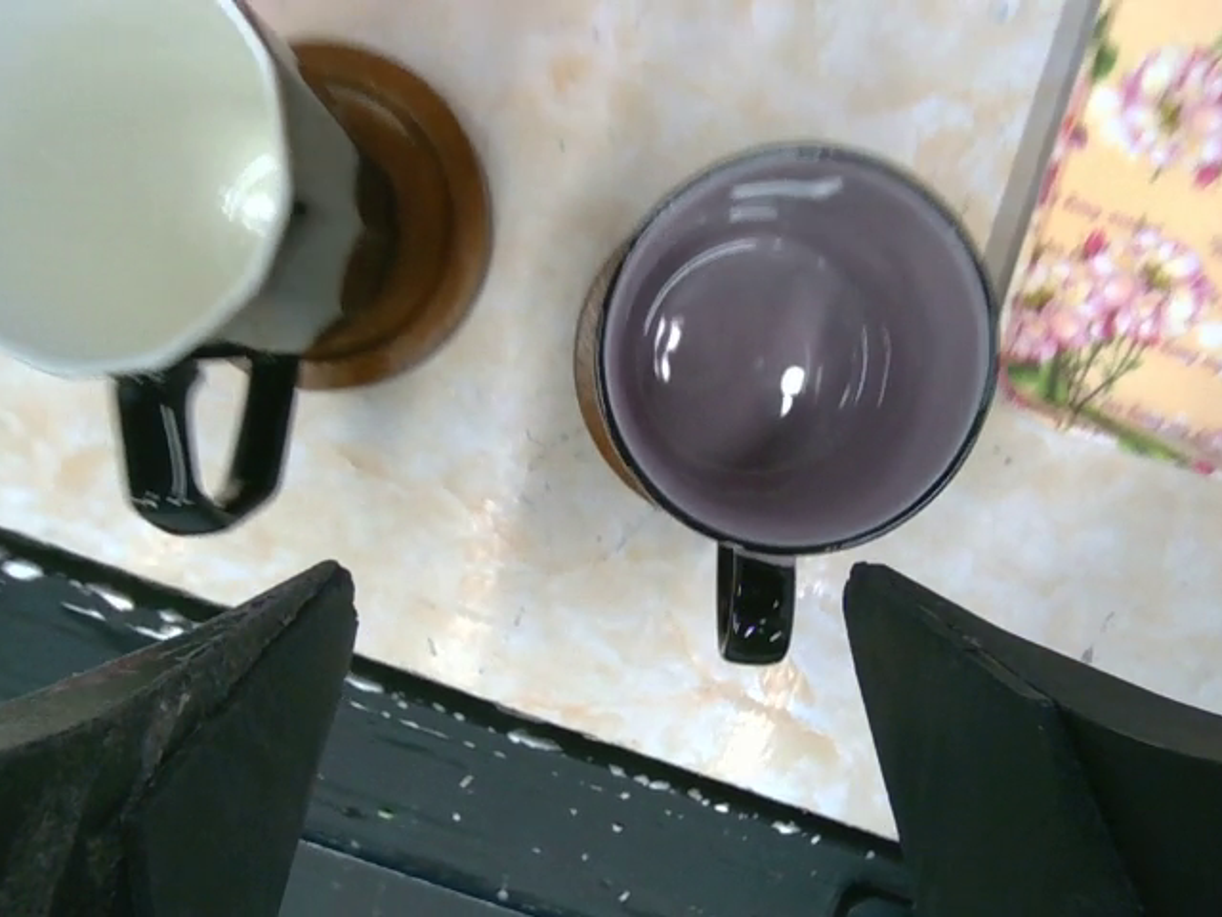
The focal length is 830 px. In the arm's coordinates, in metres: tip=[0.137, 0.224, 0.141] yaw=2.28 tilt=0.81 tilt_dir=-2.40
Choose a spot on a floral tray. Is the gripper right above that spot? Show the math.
Floral tray: at (1152, 291)
Where the gripper would land: (626, 500)
Offset right in the image ≈ 0.171 m
Offset up in the image ≈ 0.070 m
Image right, in the arm's axes = (cos(yaw), sin(yaw)) = (cos(2.28), sin(2.28)) = (-0.651, 0.759)
Image up, in the arm's axes = (-sin(yaw), cos(yaw)) = (-0.759, -0.651)
Move = offset right * image right + offset up * image up = 0.171 * (-0.651, 0.759) + 0.070 * (-0.759, -0.651) = (-0.164, 0.084) m
New position = tip + move = (0.137, 0.224) + (-0.164, 0.084) = (-0.027, 0.308) m
Distance to move = sqrt((-0.164)^2 + 0.084^2) = 0.184 m
Lined up (within 0.02 m)? 0.184 >= 0.02, so no
